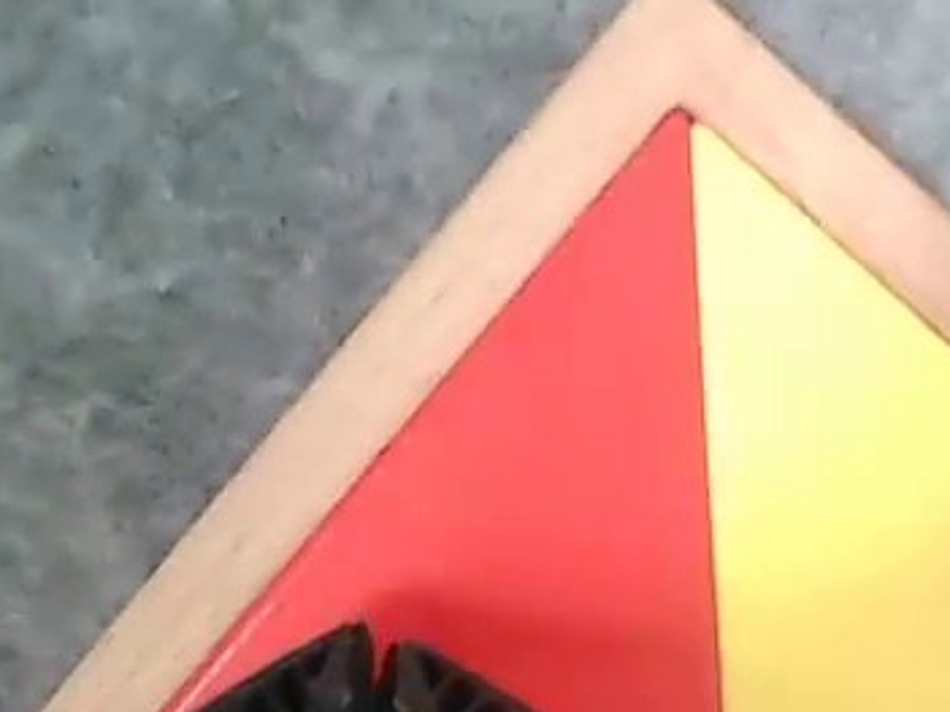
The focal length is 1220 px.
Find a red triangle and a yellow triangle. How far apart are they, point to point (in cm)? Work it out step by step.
Red triangle: pixel (526, 531), depth ~ 13.0 cm
Yellow triangle: pixel (940, 591), depth ~ 13.0 cm
Offset across the image ~ 4.4 cm
Depth offset = 13.0 - 13.0 = 0.0 cm
Straight-line distance = sqrt(offset across the image**2 + depth offset**2) = sqrt(4.4**2 + 0.0**2) = 4.4 cm
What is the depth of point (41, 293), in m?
0.135
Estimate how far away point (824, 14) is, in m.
0.134
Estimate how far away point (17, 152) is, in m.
0.133
